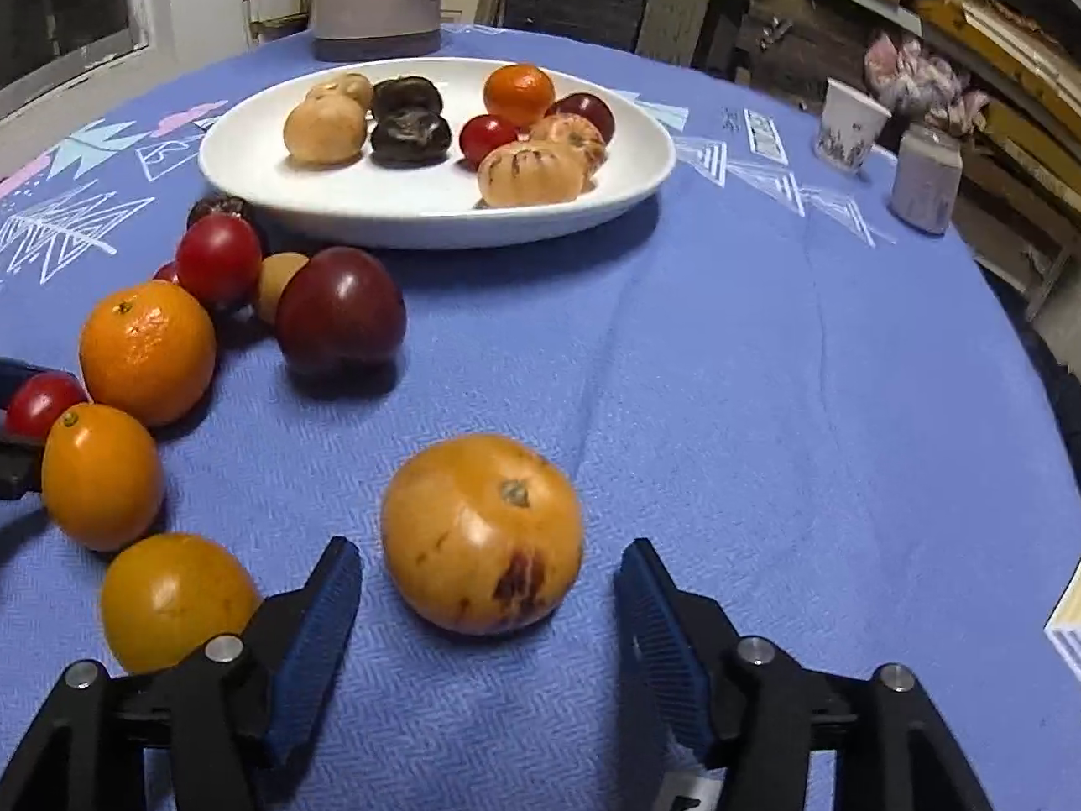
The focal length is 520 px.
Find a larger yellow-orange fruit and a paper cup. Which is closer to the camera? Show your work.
Larger yellow-orange fruit: at (480, 521), depth ≈ 9.5 cm
Paper cup: at (853, 120), depth ≈ 33.3 cm
Compare the depths: 9.5 < 33.3
Closer to the camera: larger yellow-orange fruit
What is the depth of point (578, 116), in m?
0.23
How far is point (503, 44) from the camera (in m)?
0.51
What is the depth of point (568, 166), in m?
0.19
